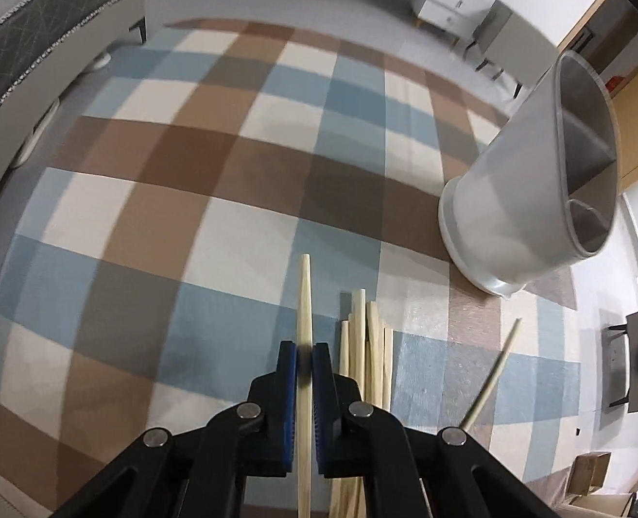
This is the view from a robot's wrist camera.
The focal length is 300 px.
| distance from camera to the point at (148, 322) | 149 mm. |
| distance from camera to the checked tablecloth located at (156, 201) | 178 mm. |
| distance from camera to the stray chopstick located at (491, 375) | 195 mm. |
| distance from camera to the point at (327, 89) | 265 mm. |
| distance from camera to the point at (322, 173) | 220 mm. |
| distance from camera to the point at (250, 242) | 184 mm. |
